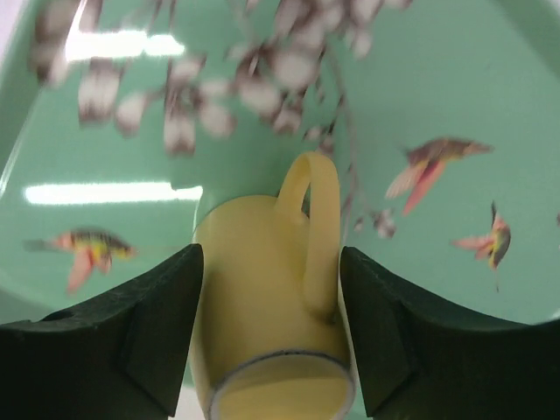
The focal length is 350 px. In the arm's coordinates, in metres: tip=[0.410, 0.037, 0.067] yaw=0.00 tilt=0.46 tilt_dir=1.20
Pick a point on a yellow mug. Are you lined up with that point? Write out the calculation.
Yellow mug: at (269, 356)
Going straight down, the gripper lands at: (271, 252)
Gap right in the image ≈ -0.008 m
Gap up in the image ≈ -0.012 m
Image right, in the arm's axes = (cos(yaw), sin(yaw)) = (cos(0.00), sin(0.00)) = (1.000, 0.000)
Image up, in the arm's axes = (-sin(yaw), cos(yaw)) = (0.000, 1.000)
Move = gap right × image right + gap up × image up = -0.008 × (1.000, 0.000) + (-0.012) × (0.000, 1.000) = (-0.008, -0.012) m
Goal = tip + move = (0.410, 0.037) + (-0.008, -0.012) = (0.402, 0.025) m
Distance to move = √((-0.008)² + (-0.012)²) = 0.014 m
Lined up (within 0.02 m)? 0.014 < 0.02, so yes
